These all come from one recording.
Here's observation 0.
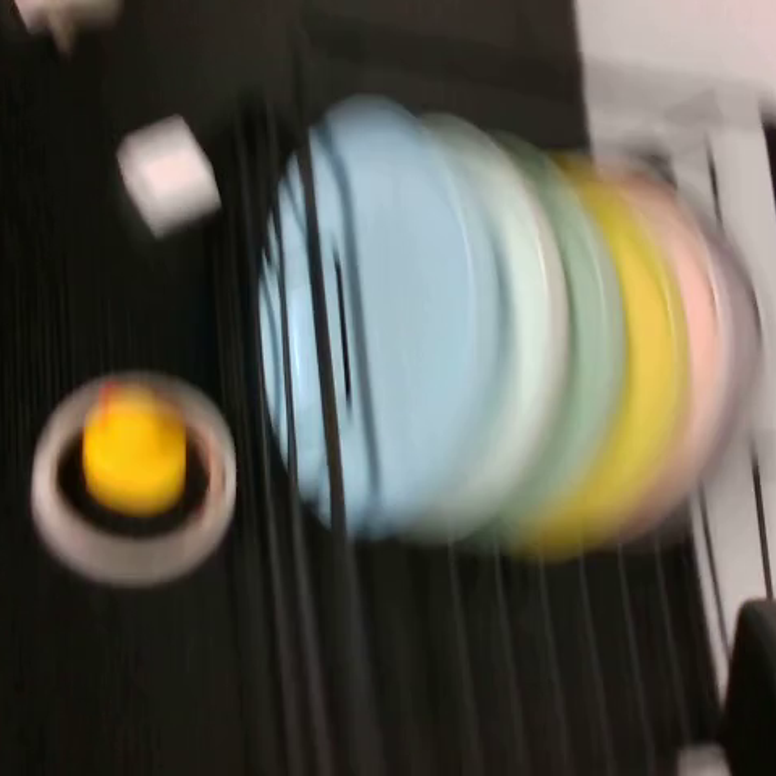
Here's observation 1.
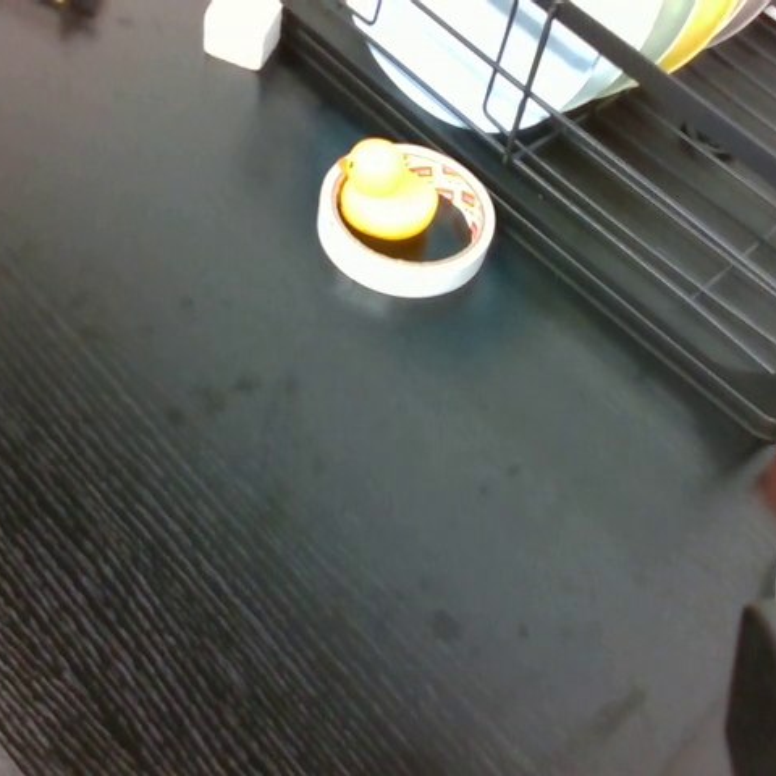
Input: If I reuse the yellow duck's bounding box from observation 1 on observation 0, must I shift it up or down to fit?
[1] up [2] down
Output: [2]
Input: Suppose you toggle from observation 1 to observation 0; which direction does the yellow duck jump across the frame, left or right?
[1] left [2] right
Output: [1]
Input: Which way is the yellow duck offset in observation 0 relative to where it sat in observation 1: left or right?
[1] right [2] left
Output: [2]
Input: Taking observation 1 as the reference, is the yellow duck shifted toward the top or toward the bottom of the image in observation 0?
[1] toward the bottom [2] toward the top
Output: [1]
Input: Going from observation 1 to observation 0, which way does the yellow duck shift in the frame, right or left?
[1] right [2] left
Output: [2]
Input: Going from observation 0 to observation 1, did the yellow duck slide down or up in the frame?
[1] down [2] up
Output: [2]
